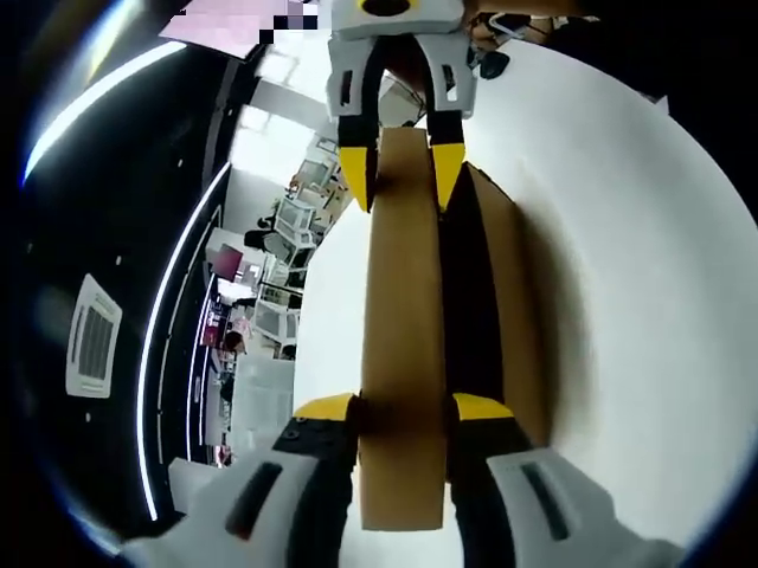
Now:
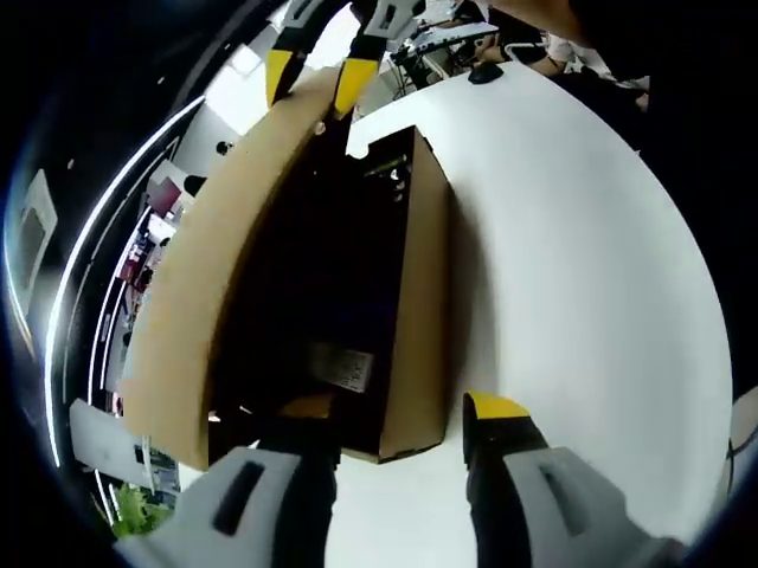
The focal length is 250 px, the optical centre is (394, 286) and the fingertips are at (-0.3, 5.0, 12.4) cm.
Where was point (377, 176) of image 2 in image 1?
[452, 223]
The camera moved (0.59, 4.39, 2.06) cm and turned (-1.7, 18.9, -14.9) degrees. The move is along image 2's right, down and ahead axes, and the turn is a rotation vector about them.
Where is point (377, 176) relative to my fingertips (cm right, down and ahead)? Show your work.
Match in image 1: (452, 223)
Lens distortion: too large to triangulate
Estimated depth ≈ 25.3 cm
Right of the camera ≈ -1.9 cm
Down from the camera ≈ -11.9 cm
From the fingertips = (right, down, depth) - fingertips = (-1.9, -11.9, 25.3) - (-0.3, 5.0, 12.4) = (-1.6, -16.9, 12.9) cm
Between the fingers? no
